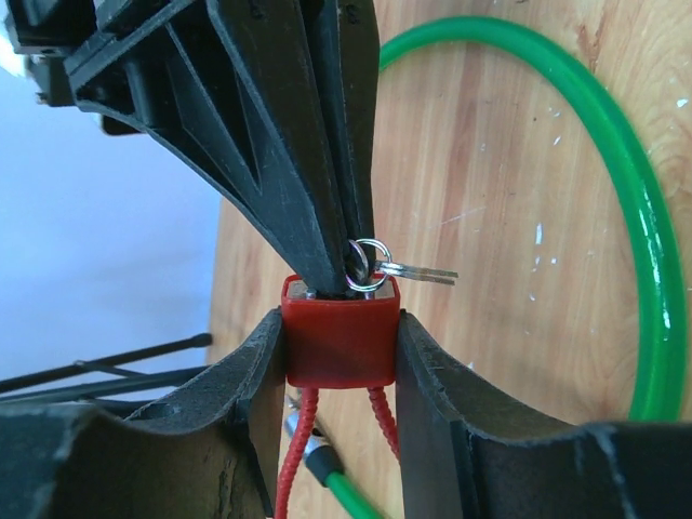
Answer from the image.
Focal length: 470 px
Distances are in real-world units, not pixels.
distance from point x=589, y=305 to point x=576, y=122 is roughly 7 centimeters
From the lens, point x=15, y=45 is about 15 centimeters away.
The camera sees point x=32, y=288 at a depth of 55 centimeters.
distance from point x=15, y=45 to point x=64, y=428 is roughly 16 centimeters
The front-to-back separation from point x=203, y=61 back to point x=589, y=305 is 5 centimeters.
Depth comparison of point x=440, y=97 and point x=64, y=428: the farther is point x=440, y=97.
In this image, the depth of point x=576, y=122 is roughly 18 centimeters.
